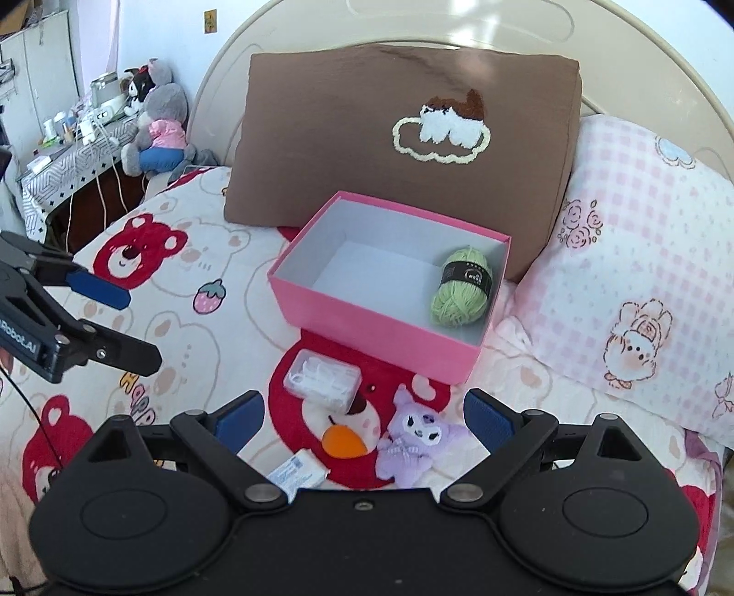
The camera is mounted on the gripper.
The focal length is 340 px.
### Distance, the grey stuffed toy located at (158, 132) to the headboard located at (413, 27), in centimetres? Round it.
94

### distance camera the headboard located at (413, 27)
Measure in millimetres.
424

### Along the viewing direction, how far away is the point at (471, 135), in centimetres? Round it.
41

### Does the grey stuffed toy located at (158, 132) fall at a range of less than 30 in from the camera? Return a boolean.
False

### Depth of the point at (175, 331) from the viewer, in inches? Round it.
20

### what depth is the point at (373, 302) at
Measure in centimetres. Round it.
53

